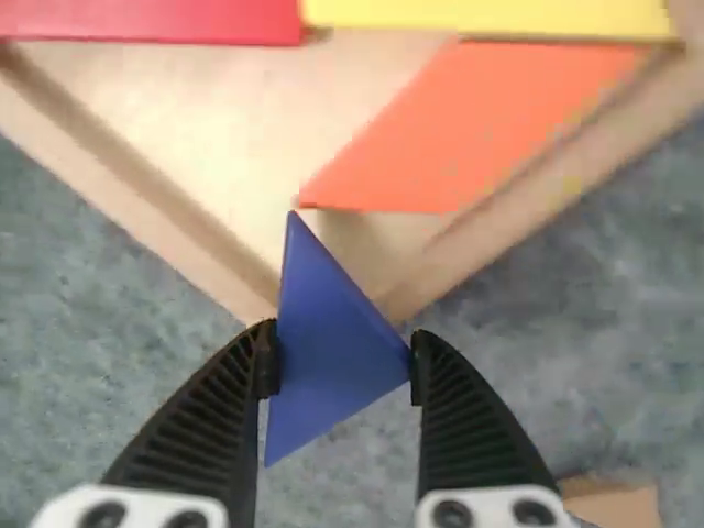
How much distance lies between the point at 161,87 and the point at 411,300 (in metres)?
0.076

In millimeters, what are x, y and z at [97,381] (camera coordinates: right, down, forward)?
(-77, 38, 156)

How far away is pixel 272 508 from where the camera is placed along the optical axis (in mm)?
181

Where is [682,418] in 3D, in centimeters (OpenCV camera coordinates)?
(10.0, 4.8, 14.9)

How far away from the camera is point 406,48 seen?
0.102m

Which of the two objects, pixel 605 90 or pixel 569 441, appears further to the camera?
pixel 569 441

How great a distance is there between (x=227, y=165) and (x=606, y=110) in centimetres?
8.2

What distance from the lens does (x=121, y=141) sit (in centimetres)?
11.5

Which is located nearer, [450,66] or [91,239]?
[450,66]

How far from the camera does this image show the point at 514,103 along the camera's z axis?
103 mm

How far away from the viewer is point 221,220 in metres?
0.124

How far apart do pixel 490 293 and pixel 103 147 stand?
0.330ft

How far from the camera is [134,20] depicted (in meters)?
0.096

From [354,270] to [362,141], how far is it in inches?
1.33

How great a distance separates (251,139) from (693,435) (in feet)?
0.511

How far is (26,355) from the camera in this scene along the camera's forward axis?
0.153 m

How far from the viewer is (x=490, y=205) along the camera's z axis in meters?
0.113

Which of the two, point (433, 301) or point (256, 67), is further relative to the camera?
point (433, 301)

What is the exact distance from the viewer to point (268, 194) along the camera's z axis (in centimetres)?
12.0

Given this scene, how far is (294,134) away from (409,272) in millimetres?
43

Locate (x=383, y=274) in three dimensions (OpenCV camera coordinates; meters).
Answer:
(0.009, 0.004, 0.124)
